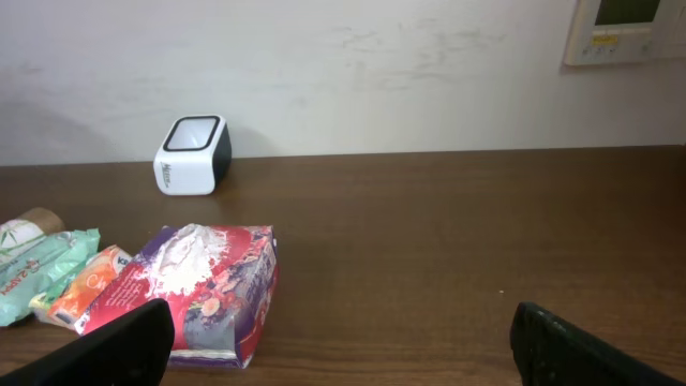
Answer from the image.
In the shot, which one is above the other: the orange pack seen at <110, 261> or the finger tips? The orange pack seen at <110, 261> appears above the finger tips in the shot.
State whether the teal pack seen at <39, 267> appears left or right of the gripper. Easy: left.
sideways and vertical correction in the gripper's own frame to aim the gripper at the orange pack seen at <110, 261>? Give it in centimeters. The gripper should go 21.0 centimeters left and 11.7 centimeters down.
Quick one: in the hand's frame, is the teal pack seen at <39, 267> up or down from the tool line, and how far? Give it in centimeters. The gripper's vertical error to the teal pack seen at <39, 267>, expressed in its own frame, is 13.4 centimeters down.
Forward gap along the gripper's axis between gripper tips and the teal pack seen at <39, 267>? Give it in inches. 7.8 inches from the fingertips.
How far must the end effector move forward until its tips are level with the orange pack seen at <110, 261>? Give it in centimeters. The orange pack seen at <110, 261>: 18.7 centimeters.
